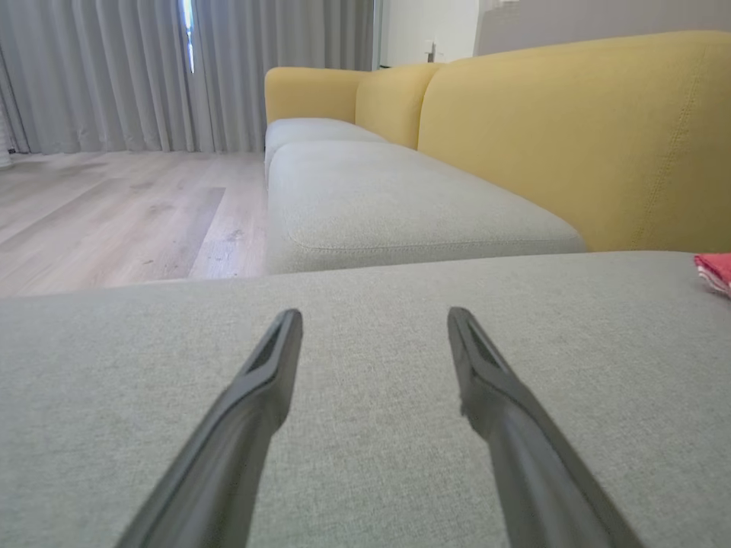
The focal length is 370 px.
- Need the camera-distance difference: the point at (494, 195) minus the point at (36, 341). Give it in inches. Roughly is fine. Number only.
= 21
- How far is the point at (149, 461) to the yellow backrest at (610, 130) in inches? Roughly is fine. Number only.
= 32
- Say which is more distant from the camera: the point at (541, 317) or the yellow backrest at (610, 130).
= yellow backrest at (610, 130)
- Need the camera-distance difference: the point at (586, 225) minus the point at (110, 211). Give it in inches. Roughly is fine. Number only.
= -39
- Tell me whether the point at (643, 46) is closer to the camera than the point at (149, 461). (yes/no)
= No
